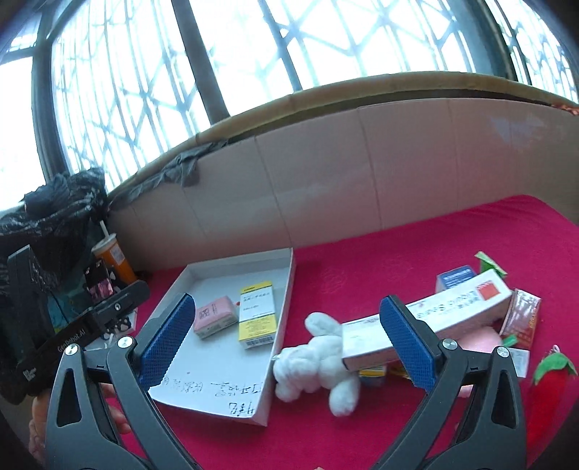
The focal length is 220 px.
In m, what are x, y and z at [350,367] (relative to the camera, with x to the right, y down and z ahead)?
(0.057, 0.117, 0.171)

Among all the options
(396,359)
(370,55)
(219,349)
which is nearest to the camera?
(396,359)

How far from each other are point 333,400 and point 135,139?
2.960ft

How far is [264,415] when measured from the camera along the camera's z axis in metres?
0.17

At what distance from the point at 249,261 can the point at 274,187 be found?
15.1cm

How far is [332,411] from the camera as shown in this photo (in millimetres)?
155

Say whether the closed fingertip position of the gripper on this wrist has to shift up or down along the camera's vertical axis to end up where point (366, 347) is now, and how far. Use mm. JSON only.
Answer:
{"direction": "down", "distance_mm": 56}

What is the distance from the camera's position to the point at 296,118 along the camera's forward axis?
38.1 centimetres

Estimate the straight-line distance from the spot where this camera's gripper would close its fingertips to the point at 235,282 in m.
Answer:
0.32

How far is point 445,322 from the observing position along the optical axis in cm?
14.1

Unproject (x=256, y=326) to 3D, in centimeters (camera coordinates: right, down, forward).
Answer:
(-4.1, 11.9, 28.2)

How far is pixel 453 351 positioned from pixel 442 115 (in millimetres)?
432

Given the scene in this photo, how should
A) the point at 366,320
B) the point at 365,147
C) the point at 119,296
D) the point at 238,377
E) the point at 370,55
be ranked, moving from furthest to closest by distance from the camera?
the point at 370,55 > the point at 365,147 > the point at 238,377 > the point at 366,320 > the point at 119,296

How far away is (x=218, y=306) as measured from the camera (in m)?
0.33

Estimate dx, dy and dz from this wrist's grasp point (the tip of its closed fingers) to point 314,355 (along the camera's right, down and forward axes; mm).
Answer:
(25, 76, 63)

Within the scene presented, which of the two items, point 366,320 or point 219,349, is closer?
point 366,320

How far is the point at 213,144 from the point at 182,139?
0.949 ft

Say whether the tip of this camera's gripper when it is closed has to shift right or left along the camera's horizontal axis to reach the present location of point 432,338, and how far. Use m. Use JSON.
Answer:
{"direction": "right", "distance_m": 0.056}

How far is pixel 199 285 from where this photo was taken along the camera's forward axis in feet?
1.48

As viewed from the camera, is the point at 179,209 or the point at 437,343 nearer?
the point at 437,343

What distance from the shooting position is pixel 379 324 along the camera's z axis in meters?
0.18

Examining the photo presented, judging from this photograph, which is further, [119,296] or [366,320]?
[366,320]

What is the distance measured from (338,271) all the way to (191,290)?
0.31 meters

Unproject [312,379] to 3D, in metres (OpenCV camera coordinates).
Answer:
(0.024, 0.133, 0.179)

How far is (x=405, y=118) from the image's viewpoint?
319 mm

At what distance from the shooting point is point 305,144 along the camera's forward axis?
1.230 feet

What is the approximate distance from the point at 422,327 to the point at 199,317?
32.2 cm
